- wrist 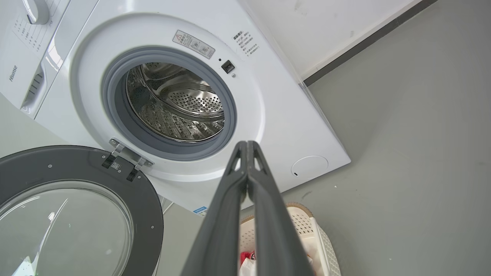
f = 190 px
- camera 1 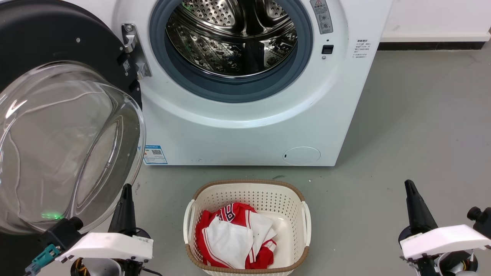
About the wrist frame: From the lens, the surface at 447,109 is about 51 centimeters away.
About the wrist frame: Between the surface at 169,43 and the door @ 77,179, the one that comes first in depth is the surface at 169,43.
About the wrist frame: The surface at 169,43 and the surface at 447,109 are 75 centimeters apart.
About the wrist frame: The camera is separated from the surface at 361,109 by 71 centimeters.
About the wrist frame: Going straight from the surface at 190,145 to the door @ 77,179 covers 31 centimeters.
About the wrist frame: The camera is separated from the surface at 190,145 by 64 centimeters.
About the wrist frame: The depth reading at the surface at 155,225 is 56 centimeters.
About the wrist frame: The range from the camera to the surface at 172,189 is 68 centimeters.
